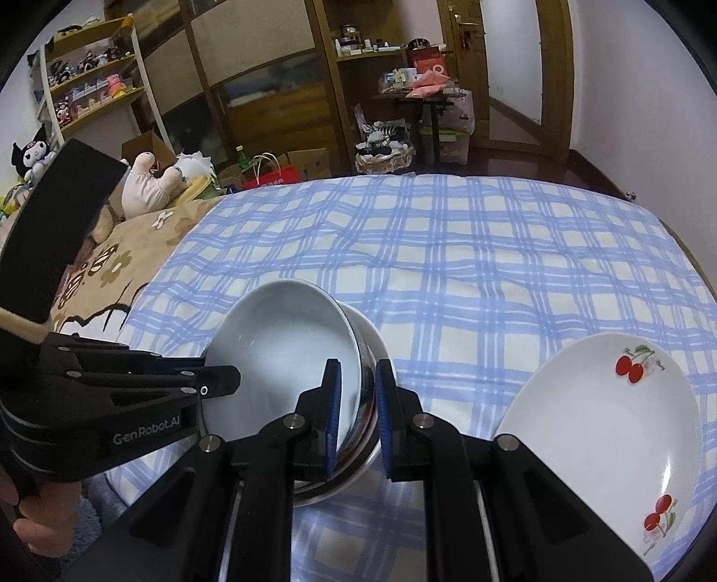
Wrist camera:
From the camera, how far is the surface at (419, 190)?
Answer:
about 0.371 metres
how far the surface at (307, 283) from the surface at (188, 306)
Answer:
about 0.230 metres
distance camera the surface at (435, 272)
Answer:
about 0.253 metres
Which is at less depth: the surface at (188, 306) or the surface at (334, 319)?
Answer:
the surface at (334, 319)
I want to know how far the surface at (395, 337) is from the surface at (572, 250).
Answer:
about 0.233 metres
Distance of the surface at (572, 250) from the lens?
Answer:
about 0.240 metres
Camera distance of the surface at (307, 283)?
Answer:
about 0.148 metres
